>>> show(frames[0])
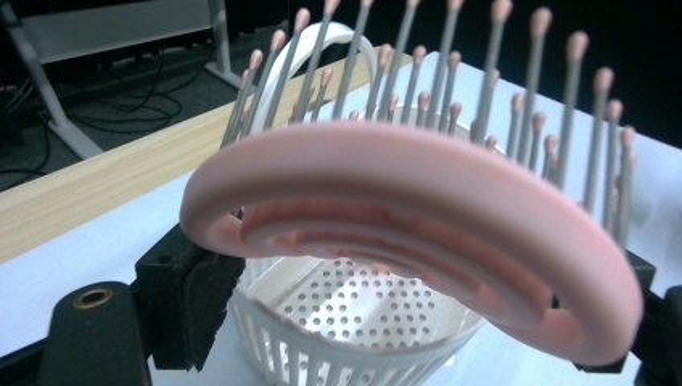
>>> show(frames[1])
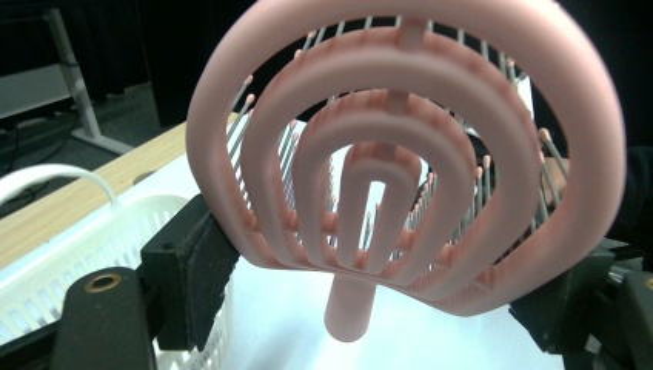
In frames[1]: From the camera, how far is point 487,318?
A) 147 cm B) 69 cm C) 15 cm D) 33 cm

D

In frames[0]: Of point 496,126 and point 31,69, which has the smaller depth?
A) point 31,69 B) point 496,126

B

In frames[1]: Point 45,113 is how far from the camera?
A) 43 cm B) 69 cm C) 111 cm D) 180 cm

D

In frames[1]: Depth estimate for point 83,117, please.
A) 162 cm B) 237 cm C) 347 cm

A

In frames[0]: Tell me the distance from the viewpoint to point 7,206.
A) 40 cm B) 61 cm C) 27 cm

C

